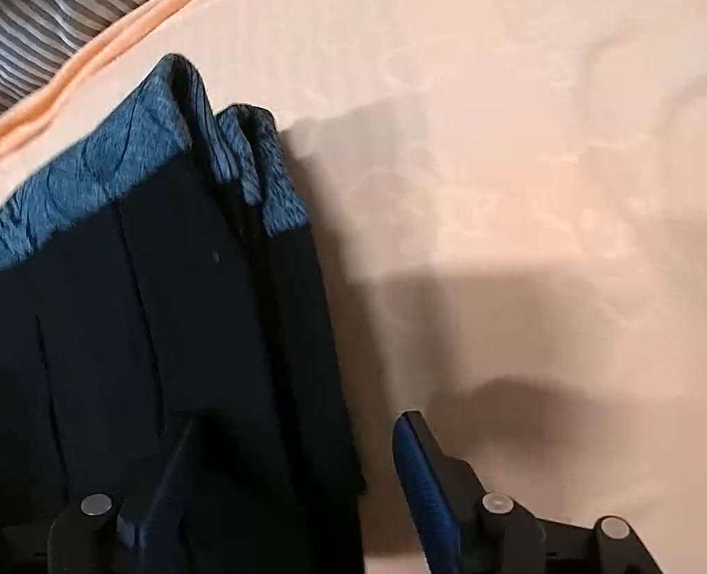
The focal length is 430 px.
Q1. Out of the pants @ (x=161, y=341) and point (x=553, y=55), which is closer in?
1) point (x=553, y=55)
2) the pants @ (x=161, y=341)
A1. 2

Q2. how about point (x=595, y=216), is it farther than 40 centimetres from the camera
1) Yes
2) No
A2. 2

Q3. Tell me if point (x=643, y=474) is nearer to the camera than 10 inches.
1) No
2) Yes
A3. 2

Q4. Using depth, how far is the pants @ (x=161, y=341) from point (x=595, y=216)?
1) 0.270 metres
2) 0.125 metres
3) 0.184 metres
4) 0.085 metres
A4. 3

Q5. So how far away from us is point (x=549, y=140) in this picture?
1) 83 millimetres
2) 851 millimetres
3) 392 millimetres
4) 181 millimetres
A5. 4

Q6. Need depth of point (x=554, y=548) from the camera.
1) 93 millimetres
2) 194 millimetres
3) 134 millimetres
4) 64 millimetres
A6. 4

